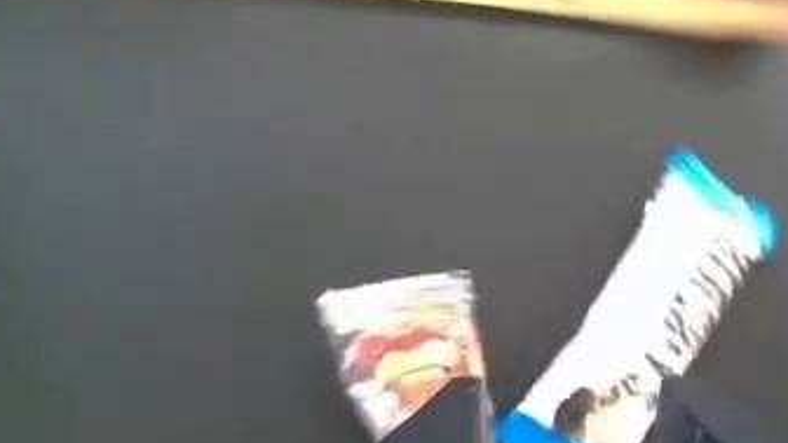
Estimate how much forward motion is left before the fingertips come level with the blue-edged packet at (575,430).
6.5 cm
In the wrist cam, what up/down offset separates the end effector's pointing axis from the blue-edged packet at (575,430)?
4.5 cm down
